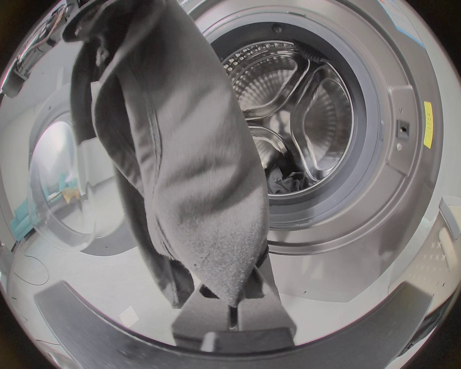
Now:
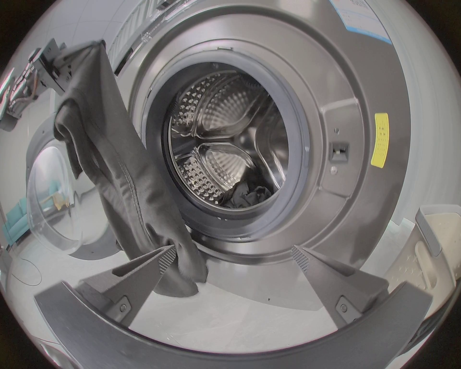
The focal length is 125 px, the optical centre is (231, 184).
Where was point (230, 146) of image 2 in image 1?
[260, 129]
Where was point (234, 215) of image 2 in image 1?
[280, 200]
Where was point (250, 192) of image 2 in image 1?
[286, 178]
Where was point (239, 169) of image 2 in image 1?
[266, 155]
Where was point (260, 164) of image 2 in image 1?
[292, 149]
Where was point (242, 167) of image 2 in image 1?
[268, 153]
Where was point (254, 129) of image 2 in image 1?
[287, 112]
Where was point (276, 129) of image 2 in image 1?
[311, 113]
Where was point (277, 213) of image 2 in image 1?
[346, 191]
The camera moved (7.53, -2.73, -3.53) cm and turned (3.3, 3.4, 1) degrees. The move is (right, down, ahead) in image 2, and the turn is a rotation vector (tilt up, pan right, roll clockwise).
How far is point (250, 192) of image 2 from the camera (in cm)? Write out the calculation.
In image 1: (286, 178)
Lens distortion: small
Without the rotation = (286, 178) rotated by (-3.3, -3.4, -1) degrees = (277, 184)
Disparity in x = 277 − 250 = 27 px
Pixels from centre = 277 − 231 = 46 px
Depth = (focal length × move right − pixels from centre × move ahead) / disparity = (125 × 7.53 − 46 × (-3.53)) / 27 = (941.25 − (-162.38)) / 27 = 1103.63 / 27 = 40.9 cm
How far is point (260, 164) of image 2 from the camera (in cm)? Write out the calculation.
In image 1: (292, 149)
Lens distortion: too large to triangulate
Estimated depth ≈ 44.3 cm
